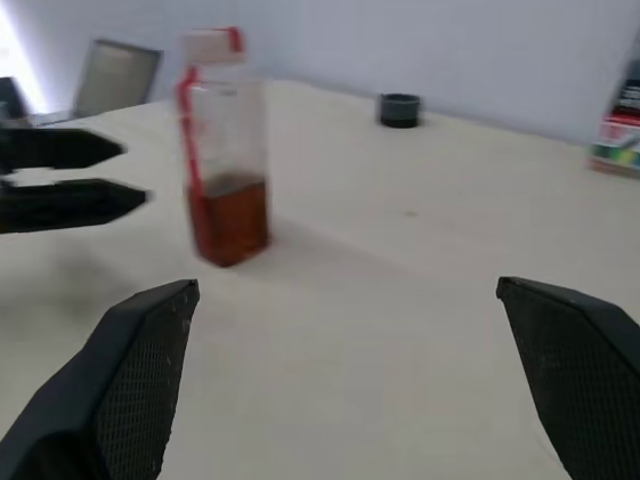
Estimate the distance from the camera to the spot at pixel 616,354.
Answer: roughly 6.7 centimetres
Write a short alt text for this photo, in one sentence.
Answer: Black gripper fingers over a pale surface with a clear container of reddish-brown liquid, a small black cylinder and a colorful box.
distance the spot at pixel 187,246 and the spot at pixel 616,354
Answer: roughly 36.4 centimetres
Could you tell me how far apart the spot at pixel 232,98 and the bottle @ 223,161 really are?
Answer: roughly 4.4 centimetres
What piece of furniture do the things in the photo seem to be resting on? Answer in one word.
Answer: Table
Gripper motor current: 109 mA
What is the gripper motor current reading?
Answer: The gripper motor current is 109 mA.
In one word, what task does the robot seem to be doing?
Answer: Manipulation
